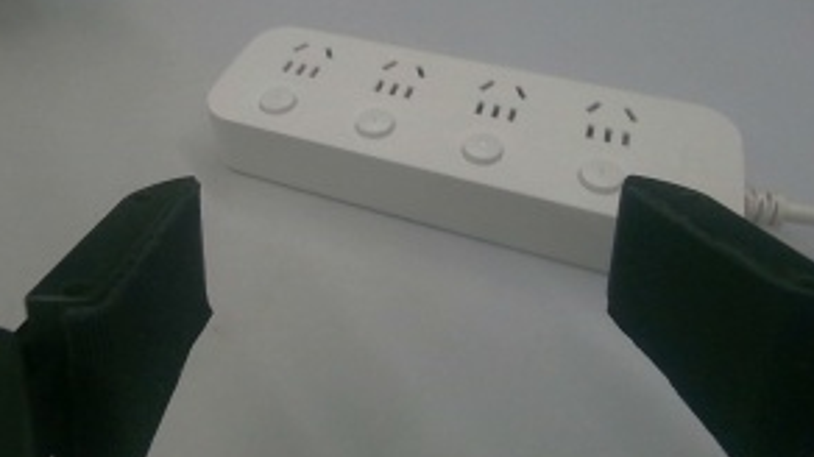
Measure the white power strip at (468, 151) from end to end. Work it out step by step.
True span ≈ 19.6 cm
Endpoints: (209, 100), (739, 206)
Span in pixels = √((739 - 209)² + (206 - 100)²) = 540 px
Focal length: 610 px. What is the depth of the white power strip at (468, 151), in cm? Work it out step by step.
Distance from the camera = focal length · true span / span in pixels = 610 · 19.6 / 540 = 22.1 cm
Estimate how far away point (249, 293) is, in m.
0.222
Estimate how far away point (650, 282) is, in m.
0.090
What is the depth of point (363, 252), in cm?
23.2
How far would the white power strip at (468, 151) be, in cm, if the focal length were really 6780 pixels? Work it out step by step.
Distance from the camera = focal length · true span / span in pixels = 6780 · 19.6 / 540 = 246.1 cm
